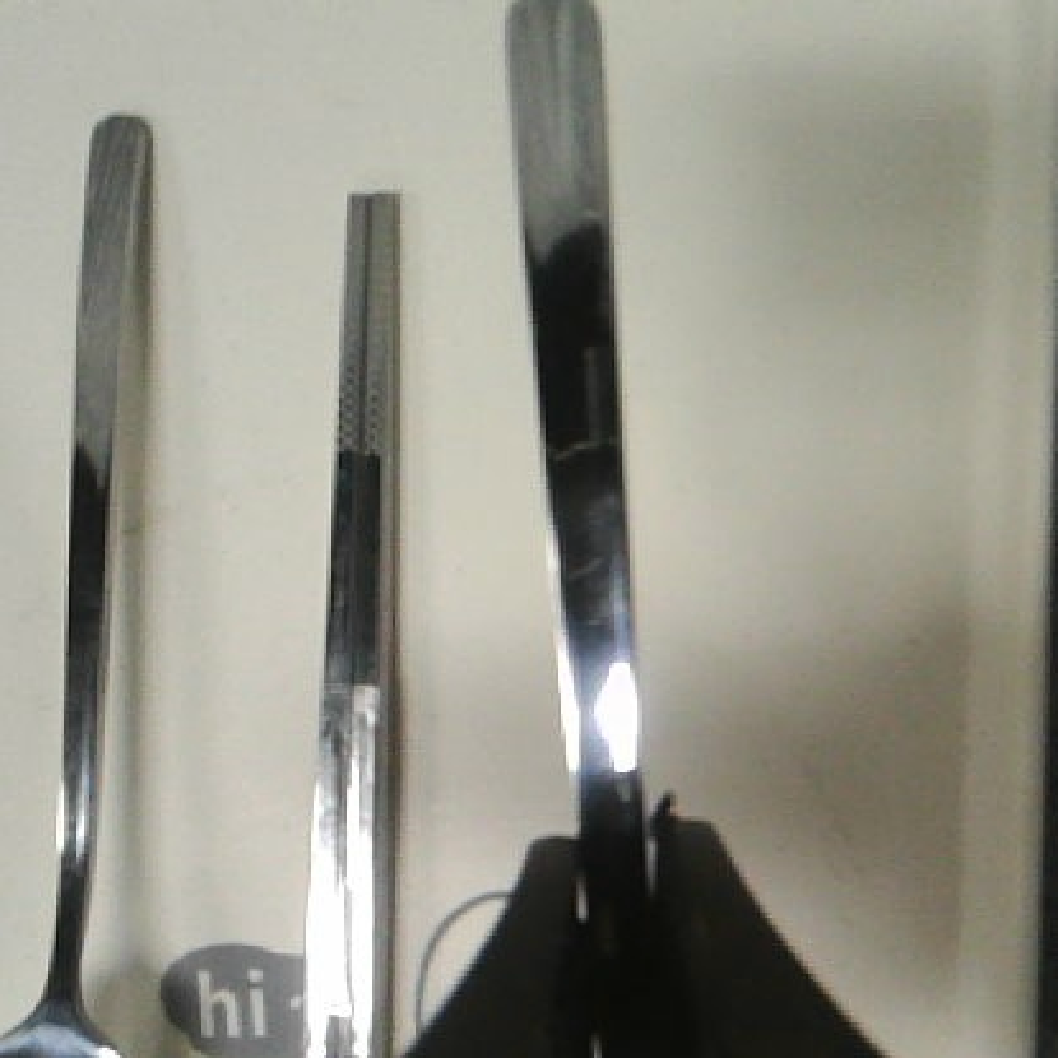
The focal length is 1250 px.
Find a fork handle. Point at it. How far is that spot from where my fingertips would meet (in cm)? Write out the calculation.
Where the fingertips would meet: pixel (633, 927), depth ≈ 11.7 cm
Fork handle: pixel (118, 154), depth ≈ 20.3 cm
Ahead = object depth - fingertip depth = 20.3 - 11.7 = 8.6 cm
Right of the fingertips ≈ -8.0 cm
Down from the fingertips ≈ -10.1 cm
Total distance = √(ahead² + right² + down²) = √(8.6² + (-8.0)² + (-10.1)²) = 15.5 cm
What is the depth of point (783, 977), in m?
0.09
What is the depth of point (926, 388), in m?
0.18
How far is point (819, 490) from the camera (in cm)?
18.1
